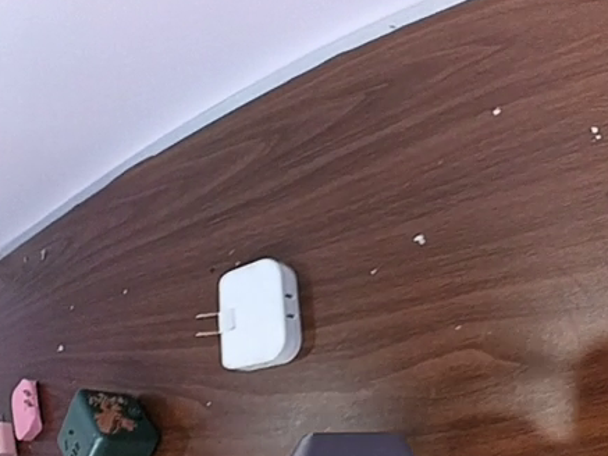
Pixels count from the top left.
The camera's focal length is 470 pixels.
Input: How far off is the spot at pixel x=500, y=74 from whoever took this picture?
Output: roughly 25.5 cm
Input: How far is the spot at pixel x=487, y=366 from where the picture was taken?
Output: roughly 20.9 cm
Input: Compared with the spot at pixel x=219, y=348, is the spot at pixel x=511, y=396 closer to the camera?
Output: yes
